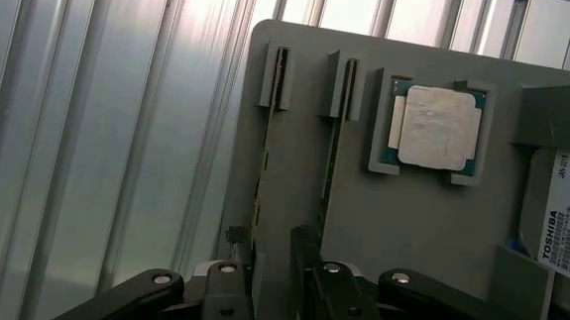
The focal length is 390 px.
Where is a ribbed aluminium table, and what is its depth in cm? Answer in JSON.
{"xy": [85, 124], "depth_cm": 22.4}
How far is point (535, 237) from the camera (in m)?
0.21
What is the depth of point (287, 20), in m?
0.23
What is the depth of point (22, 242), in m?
0.22
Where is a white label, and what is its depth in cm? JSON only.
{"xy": [553, 224], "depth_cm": 19.7}
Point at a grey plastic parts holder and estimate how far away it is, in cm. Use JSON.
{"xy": [411, 224], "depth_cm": 22.4}
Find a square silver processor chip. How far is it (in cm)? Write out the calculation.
Position in the image: (435, 126)
Opposite edges: (433, 169), (446, 89)
Size in pixels = sqrt((446 - 433)^2 + (169 - 89)^2) = 81 px
Physical size: about 4.3 cm
Distance from the camera = focal length * physical size / size in pixels = 390 * 4.3 / 81 = 20.7 cm
